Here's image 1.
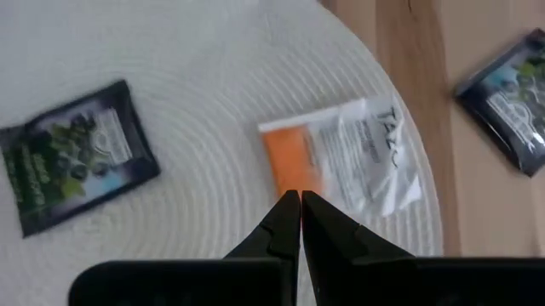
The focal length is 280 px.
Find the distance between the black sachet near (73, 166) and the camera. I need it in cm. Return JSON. {"result_cm": 14.8}
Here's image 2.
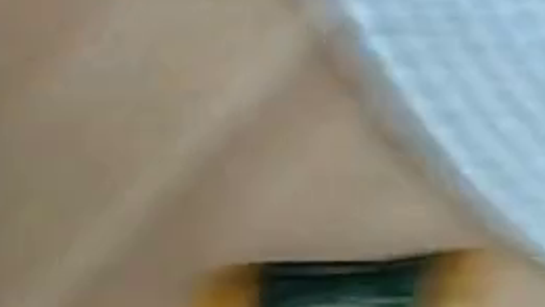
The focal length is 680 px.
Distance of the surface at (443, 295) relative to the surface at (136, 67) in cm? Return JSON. {"result_cm": 8.4}
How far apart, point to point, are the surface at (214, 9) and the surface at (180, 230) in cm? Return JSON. {"result_cm": 3.6}
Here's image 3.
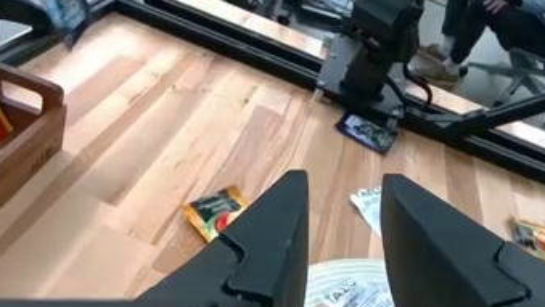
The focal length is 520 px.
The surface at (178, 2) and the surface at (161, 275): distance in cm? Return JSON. {"result_cm": 48.4}
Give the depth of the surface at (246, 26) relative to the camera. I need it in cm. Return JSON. {"result_cm": 80.2}
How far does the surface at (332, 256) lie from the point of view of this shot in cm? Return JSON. {"result_cm": 48.0}
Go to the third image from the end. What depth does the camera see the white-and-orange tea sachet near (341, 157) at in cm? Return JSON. {"result_cm": 15.6}
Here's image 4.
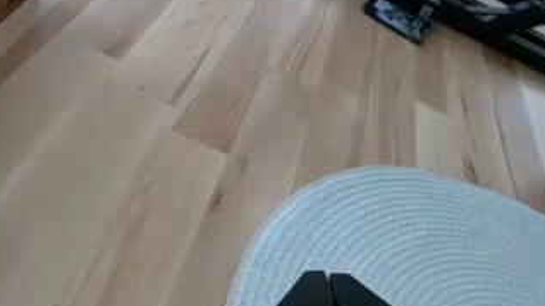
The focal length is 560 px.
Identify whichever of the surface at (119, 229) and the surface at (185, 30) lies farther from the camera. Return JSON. {"result": "surface at (185, 30)"}
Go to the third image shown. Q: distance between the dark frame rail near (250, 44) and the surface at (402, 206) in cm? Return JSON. {"result_cm": 68.5}
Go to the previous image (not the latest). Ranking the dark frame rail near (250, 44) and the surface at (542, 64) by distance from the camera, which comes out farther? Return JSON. {"result": "surface at (542, 64)"}
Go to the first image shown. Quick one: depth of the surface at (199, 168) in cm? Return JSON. {"result_cm": 15.4}
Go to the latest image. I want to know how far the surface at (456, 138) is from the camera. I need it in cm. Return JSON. {"result_cm": 47.3}
